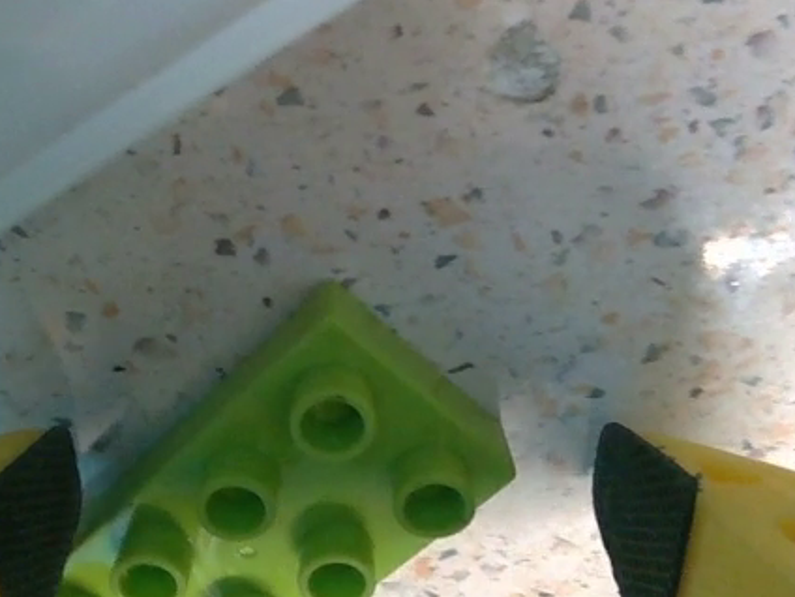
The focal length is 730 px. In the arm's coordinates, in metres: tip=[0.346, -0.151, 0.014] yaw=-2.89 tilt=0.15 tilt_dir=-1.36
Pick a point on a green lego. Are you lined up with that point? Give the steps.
Green lego: pixel (338, 455)
Spot straight below the gripper: (337, 470)
Offset right in the picture ≈ -0.001 m
Offset up in the picture ≈ 0.009 m
Picture right, in the arm's axes = (cos(yaw), sin(yaw)) = (cos(-2.89), sin(-2.89)) = (-0.969, -0.249)
Picture up, in the arm's axes = (-sin(yaw), cos(yaw)) = (0.249, -0.969)
Move = offset right × picture right + offset up × picture up = -0.001 × (-0.969, -0.249) + 0.009 × (0.249, -0.969) = (0.003, -0.008) m
New position = tip + move = (0.346, -0.151) + (0.003, -0.008) = (0.349, -0.159) m
Distance to move = √(0.003² + (-0.008)²) = 0.009 m
Lined up (within 0.02 m)? 0.009 < 0.02, so yes
